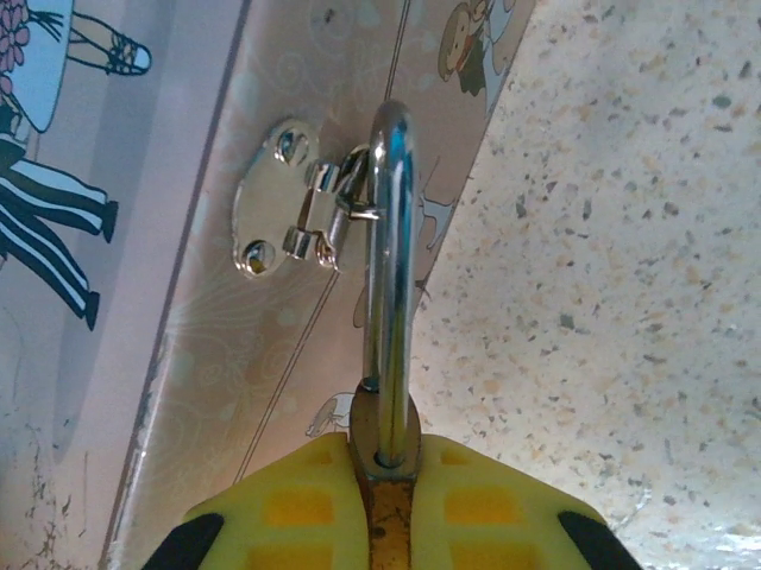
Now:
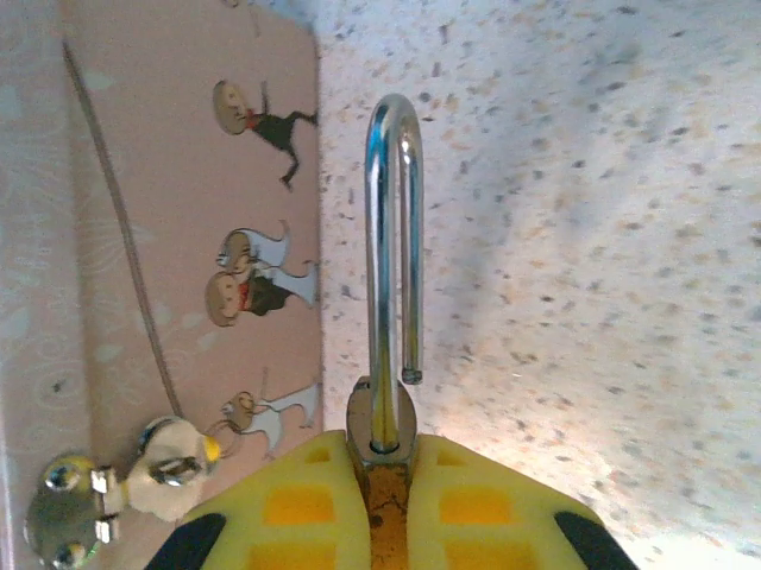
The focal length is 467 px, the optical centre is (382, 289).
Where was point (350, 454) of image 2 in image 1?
on the gripper
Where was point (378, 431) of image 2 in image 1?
moved
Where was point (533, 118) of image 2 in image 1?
out of view
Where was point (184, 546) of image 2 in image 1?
on the gripper
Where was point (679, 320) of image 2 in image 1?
out of view
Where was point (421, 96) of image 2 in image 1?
[714, 101]
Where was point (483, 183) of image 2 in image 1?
out of view
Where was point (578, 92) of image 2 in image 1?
out of view
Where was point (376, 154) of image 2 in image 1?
moved
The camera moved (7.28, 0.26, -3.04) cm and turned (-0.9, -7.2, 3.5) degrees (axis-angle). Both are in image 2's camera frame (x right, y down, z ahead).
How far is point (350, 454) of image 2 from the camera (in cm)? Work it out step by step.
In image 1: it moves with the camera, so can't triangulate
Estimated depth: about 8.1 cm
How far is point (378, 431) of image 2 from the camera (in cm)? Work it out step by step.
In image 1: it moved, so can't triangulate
Estimated depth: about 7.5 cm
